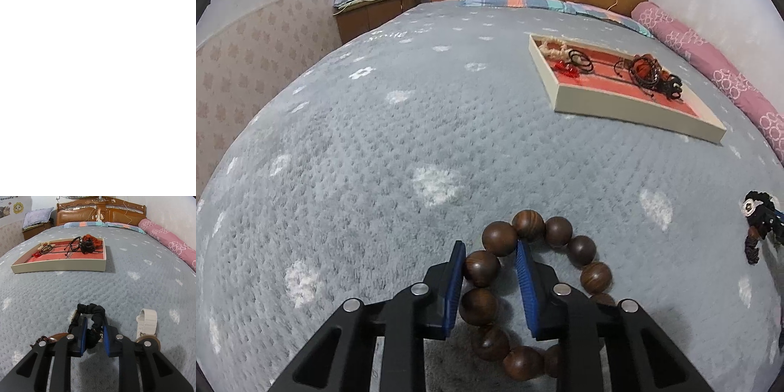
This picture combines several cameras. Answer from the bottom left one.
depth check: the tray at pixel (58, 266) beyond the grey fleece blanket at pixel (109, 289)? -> Yes.
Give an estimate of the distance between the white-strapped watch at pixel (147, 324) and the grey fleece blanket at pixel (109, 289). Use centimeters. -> About 10.6 centimeters.
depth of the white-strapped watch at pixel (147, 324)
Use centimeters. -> About 10.9 centimeters.
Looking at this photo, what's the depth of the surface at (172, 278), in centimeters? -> About 24.3 centimeters.
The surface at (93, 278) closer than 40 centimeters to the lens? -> Yes.
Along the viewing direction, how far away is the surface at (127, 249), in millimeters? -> About 378 millimeters.
